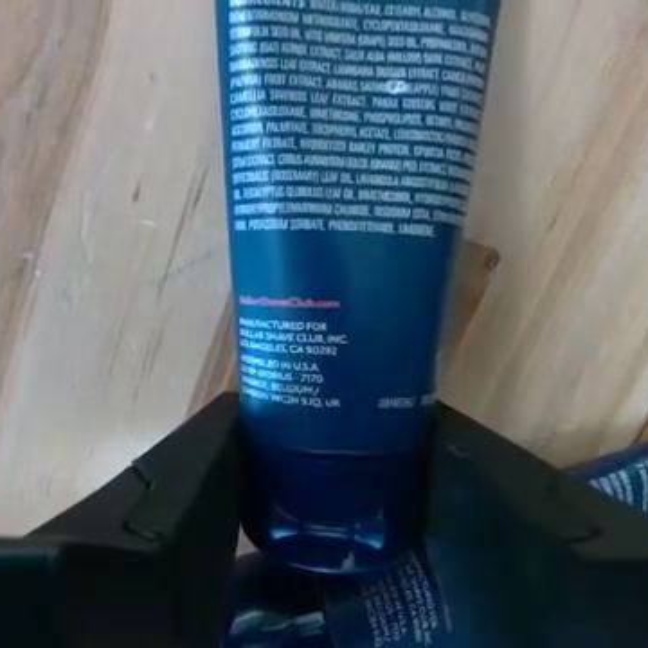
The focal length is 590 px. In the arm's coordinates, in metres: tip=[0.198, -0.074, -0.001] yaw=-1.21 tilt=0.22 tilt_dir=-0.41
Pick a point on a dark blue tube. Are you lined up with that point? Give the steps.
Dark blue tube: at (350, 180)
Going straight down, the gripper lands at: (325, 431)
Error right in the image ≈ -0.003 m
Error up in the image ≈ 0.044 m
Image right, in the arm's axes = (cos(yaw), sin(yaw)) = (cos(-1.21), sin(-1.21)) = (0.353, -0.936)
Image up, in the arm's axes = (-sin(yaw), cos(yaw)) = (0.936, 0.353)
Move = error right * image right + error up * image up = -0.003 * (0.353, -0.936) + 0.044 * (0.936, 0.353) = (0.040, 0.018) m
Target = tip + move = (0.198, -0.074) + (0.040, 0.018) = (0.238, -0.056) m
Length of the move = sqrt(0.040^2 + 0.018^2) = 0.044 m
Lined up (within 0.02 m)? 0.044 >= 0.02, so no
